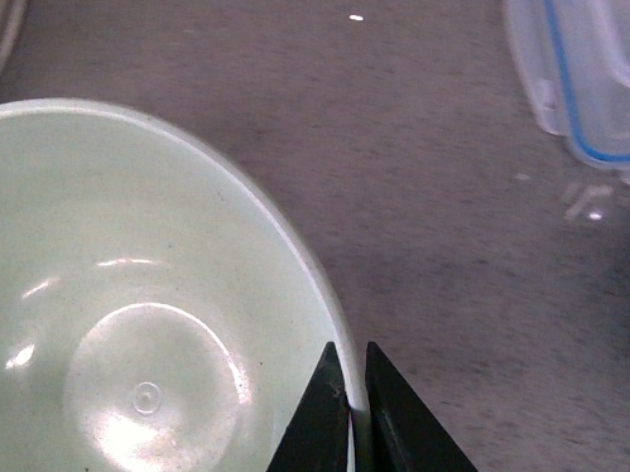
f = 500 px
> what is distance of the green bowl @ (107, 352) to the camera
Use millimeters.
145mm
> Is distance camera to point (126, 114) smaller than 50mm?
no
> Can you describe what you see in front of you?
I'm looking down at a dark, greyish-brown surface, with a pale, glossy, greenish-white bowl filling much of the left side and my black gripper fingers at its rim. A clear plastic container with a blue strip is partly visible in the top right corner. There are a few shiny spots on the surface, and the edge of something pale shows in the top left corner.
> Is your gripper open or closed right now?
It's nearly closed, with only a narrow gap between the fingertips.
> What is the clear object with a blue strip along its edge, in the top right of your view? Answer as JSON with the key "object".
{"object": "plastic container"}
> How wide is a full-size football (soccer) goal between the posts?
It's 7.32 metres wide, which is 8 yards.
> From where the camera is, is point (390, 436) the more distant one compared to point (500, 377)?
no
